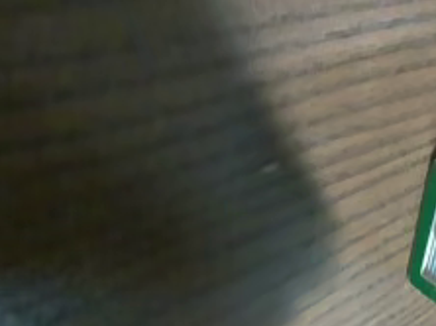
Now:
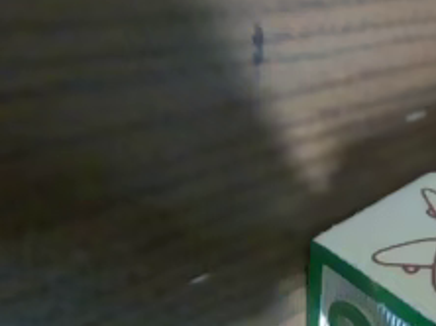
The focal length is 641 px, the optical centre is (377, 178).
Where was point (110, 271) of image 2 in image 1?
[189, 147]
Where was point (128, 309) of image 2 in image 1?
[203, 192]
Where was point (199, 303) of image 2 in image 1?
[268, 194]
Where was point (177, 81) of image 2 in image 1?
out of view
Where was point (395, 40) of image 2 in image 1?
out of view
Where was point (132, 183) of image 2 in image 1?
[215, 48]
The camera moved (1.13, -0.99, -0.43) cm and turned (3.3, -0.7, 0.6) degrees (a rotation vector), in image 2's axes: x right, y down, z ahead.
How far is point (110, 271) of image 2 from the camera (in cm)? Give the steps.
Same point in image 1: (189, 147)
Lens distortion: small
With the camera's turn undone = (189, 147) rotated by (-3.3, 0.7, -0.6) degrees = (198, 186)
Shift in x = 198 - 110 = 88 px
Pixels from centre = 198 - 377 = -179 px
Depth = (focal length × move right - pixels from centre × move ahead) / shift = (641 × 1.13 - (-179) × (-0.43)) / 88 = (724.33 - 76.97) / 88 = 647.36 / 88 = 7.4 cm
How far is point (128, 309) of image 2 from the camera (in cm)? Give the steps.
Same point in image 1: (203, 192)
Lens distortion: small
With the camera's turn undone = (203, 192) rotated by (-3.3, 0.7, -0.6) degrees = (211, 231)
Shift in x = 211 - 128 = 83 px
Pixels from centre = 211 - 377 = -166 px
Depth = (focal length × move right - pixels from centre × move ahead) / shift = (641 × 1.13 - (-166) × (-0.43)) / 83 = (724.33 - 71.38) / 83 = 652.95 / 83 = 7.9 cm
